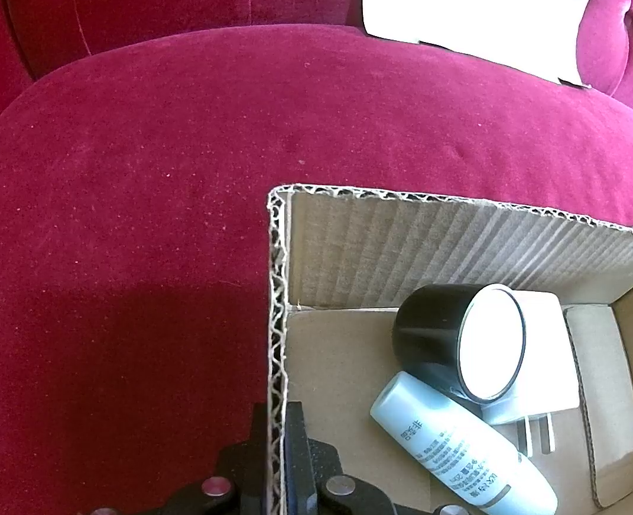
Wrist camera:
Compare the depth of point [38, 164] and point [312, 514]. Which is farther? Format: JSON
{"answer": "point [38, 164]"}
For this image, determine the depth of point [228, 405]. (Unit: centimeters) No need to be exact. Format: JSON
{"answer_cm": 12}
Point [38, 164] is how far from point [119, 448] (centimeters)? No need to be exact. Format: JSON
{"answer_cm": 20}
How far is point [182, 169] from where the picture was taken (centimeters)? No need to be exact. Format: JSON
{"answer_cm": 18}
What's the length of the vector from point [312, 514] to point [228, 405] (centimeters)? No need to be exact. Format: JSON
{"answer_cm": 7}
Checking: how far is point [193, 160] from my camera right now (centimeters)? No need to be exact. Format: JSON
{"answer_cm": 19}
